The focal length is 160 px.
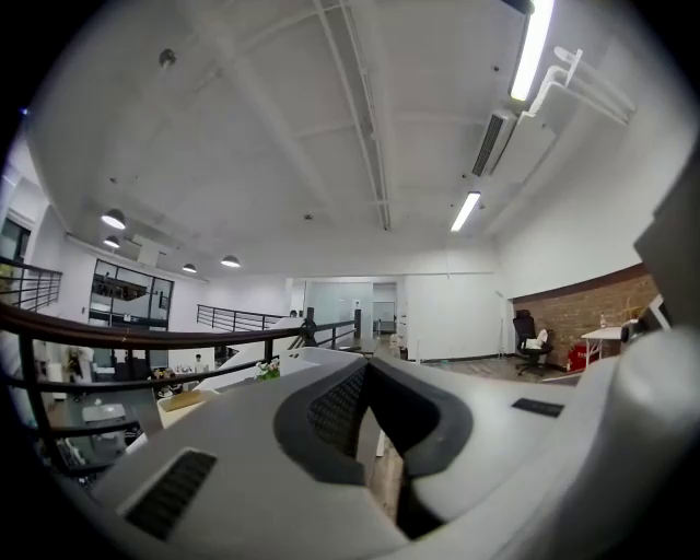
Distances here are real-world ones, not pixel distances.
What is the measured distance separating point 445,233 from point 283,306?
4971 mm

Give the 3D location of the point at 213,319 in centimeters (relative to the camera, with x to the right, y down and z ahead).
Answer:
(-568.2, 173.4, 504.5)

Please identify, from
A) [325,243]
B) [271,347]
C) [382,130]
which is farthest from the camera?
[325,243]

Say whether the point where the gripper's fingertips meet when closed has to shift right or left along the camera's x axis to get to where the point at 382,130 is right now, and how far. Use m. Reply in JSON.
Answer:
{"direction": "right", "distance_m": 0.257}

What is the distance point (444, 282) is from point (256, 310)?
5.576 metres

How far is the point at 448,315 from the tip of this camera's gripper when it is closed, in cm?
423.4

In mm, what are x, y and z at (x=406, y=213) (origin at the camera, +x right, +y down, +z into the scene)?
(1087, -1462, 3705)

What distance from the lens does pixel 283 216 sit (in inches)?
156.10

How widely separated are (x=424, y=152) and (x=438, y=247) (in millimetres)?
2425

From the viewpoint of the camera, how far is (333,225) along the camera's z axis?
14.976 ft

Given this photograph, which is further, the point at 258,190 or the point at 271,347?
the point at 258,190

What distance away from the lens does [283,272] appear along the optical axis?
465.4 cm

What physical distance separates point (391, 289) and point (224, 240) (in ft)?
20.646

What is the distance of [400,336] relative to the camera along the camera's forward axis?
4.759 meters

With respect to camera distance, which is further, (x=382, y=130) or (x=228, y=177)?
(x=228, y=177)

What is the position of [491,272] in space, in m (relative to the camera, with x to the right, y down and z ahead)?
(3.330, -0.061, 3.551)

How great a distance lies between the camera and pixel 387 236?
14.013ft

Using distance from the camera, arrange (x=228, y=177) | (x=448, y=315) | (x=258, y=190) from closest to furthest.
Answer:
(x=228, y=177), (x=258, y=190), (x=448, y=315)

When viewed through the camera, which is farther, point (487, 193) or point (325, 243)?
point (325, 243)

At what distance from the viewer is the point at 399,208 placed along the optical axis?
349.2 centimetres

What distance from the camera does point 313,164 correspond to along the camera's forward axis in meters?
2.457

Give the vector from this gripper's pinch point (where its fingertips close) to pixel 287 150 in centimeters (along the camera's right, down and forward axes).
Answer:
(-110.2, -192.2, 188.6)

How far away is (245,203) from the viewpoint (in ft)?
10.893

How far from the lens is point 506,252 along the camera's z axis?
3246 mm

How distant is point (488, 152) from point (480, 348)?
13.339 feet

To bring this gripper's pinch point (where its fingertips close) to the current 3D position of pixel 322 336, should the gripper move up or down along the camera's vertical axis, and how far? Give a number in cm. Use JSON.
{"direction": "down", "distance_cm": 169.1}

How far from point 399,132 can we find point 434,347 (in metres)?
4.277
